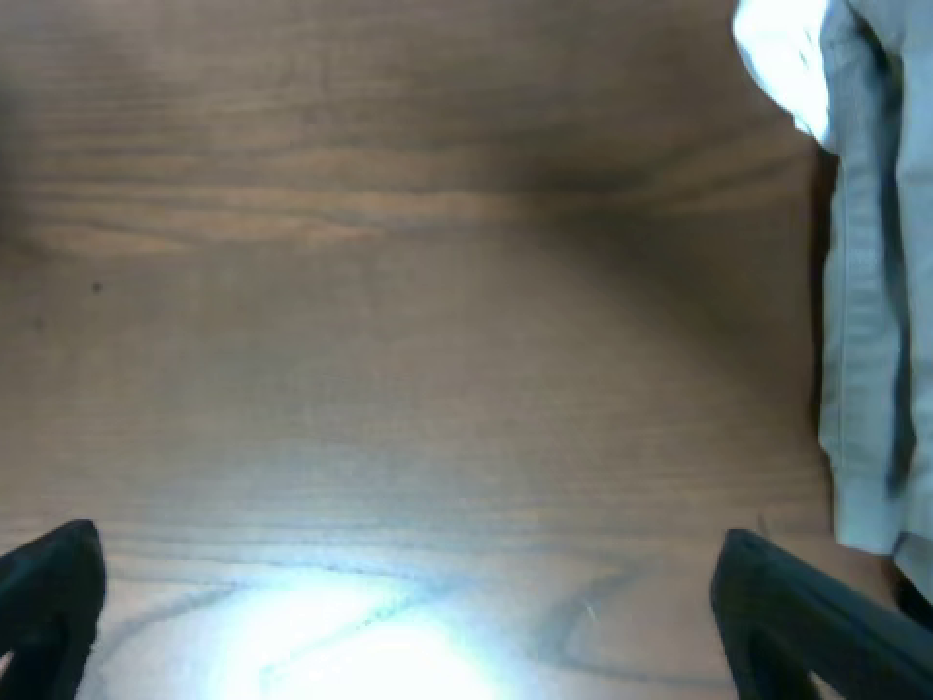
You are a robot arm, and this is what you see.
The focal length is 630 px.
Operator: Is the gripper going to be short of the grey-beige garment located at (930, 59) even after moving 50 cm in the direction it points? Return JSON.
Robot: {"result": false}
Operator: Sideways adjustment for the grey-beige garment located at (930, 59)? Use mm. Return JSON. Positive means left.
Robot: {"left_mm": -218}
